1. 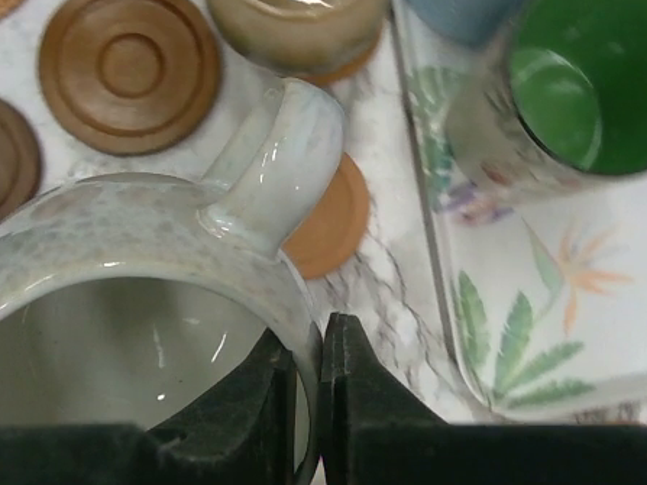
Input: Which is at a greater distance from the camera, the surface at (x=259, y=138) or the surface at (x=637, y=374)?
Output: The surface at (x=637, y=374) is further away.
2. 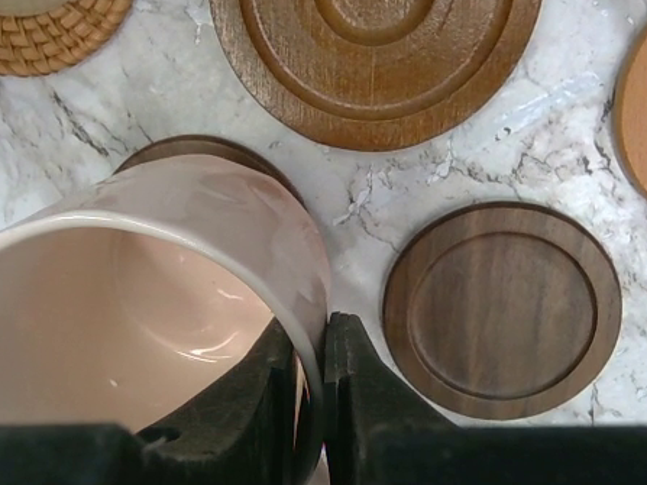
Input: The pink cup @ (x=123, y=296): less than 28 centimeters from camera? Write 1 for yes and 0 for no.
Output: 1
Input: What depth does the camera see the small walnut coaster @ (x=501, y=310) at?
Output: 21.4 centimeters, roughly.
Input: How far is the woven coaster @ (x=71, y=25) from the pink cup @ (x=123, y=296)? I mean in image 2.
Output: 10.3 centimeters
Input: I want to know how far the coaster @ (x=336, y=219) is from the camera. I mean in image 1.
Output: 35.4 centimeters from the camera.
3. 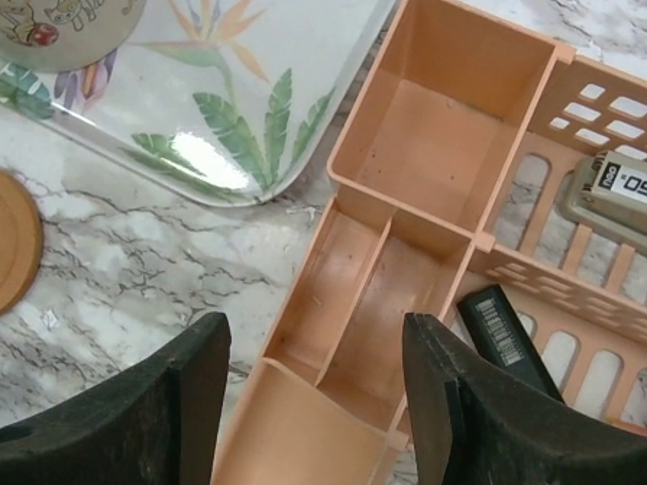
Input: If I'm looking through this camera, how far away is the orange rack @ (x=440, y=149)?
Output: It's roughly 30.2 centimeters from the lens.
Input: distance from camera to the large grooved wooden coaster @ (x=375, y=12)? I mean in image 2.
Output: The depth is 19.1 centimeters.
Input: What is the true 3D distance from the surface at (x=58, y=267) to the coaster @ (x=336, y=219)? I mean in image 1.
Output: ~25.7 centimeters
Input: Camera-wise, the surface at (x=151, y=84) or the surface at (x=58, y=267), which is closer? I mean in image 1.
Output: The surface at (x=58, y=267) is closest.
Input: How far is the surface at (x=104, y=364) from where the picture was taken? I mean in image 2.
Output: Somewhere near 17.0 centimeters.
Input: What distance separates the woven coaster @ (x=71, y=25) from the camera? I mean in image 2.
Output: I'd estimate 20.8 centimeters.
